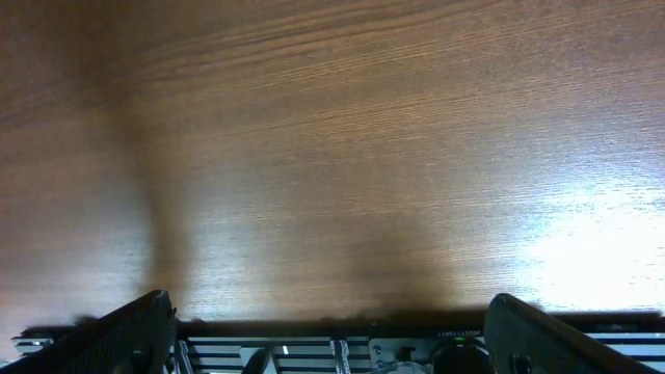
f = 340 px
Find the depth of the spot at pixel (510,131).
31.7 centimetres
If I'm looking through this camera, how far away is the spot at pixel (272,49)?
34.8 centimetres
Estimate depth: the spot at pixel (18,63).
42.6 centimetres
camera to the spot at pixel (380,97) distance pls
33.6 centimetres
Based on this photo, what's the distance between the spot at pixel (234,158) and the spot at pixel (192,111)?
7.2 centimetres
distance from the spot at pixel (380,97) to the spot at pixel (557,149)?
17.2 centimetres
